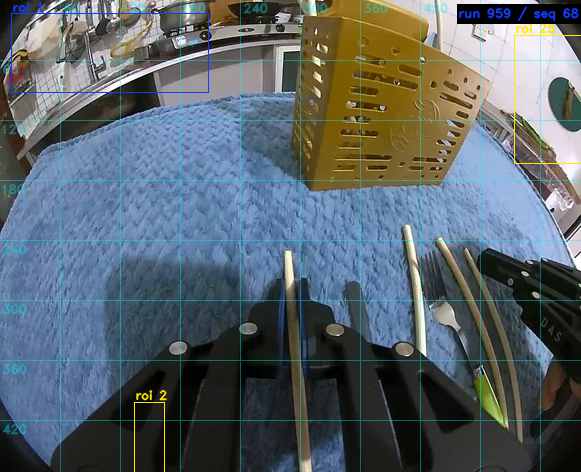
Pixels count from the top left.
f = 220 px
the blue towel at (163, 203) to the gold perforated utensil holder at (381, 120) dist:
173 millimeters
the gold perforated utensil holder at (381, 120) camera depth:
129 millimeters
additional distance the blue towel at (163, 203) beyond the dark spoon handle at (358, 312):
38 millimeters
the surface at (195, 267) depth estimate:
130 millimeters
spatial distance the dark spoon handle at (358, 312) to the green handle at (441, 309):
64 millimeters
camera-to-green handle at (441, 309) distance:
122 millimeters
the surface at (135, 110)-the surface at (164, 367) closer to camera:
the surface at (164, 367)
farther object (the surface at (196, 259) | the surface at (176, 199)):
the surface at (176, 199)
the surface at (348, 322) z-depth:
116 millimeters
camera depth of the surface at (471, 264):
141 millimeters
